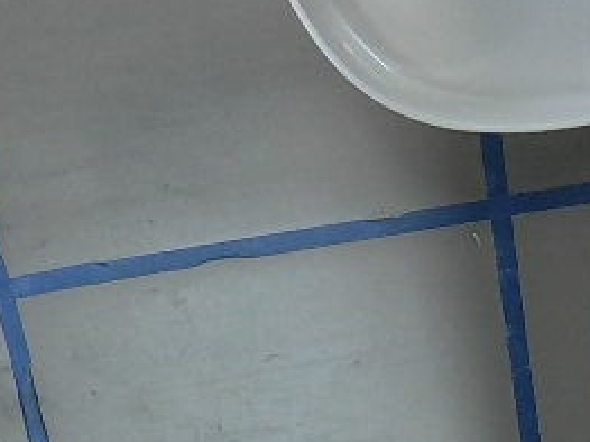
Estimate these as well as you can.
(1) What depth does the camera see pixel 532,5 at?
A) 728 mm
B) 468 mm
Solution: B) 468 mm
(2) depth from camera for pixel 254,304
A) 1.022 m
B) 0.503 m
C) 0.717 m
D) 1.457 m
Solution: B) 0.503 m
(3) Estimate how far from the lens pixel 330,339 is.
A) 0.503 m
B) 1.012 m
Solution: A) 0.503 m
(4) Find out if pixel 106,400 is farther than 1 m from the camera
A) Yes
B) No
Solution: B) No
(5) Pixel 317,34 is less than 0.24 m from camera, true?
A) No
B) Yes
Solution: A) No
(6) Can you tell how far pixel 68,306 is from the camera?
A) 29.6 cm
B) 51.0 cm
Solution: B) 51.0 cm
